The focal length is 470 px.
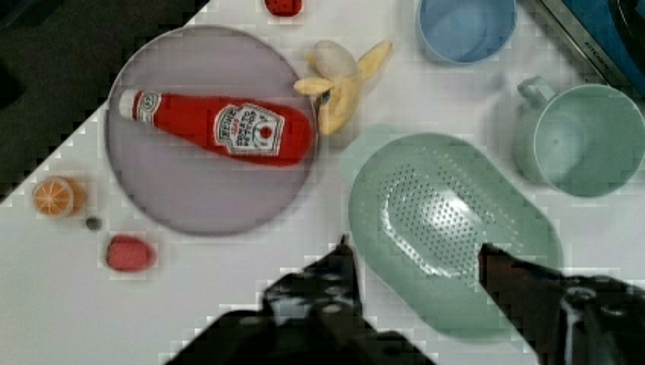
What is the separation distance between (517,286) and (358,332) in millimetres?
80

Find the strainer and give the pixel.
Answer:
(454, 228)

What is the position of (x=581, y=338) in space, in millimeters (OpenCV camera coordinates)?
(63, 40, 117)

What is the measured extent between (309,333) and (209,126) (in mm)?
447

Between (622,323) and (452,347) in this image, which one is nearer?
(622,323)

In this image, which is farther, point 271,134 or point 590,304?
point 271,134

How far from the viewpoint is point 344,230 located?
0.594 metres

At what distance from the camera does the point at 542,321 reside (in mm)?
137

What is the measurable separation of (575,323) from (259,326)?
8.0cm

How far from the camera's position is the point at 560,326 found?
126 millimetres

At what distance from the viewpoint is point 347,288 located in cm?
12.4

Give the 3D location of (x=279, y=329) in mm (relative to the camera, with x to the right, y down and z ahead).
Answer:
(-12, 35, 108)

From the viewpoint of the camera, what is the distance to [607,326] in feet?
0.344

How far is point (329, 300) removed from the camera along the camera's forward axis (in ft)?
0.373

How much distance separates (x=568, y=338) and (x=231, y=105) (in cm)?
45.6

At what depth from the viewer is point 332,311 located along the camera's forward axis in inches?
4.26

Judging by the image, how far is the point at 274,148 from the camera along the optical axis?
1.697 feet

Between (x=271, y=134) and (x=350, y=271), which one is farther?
(x=271, y=134)
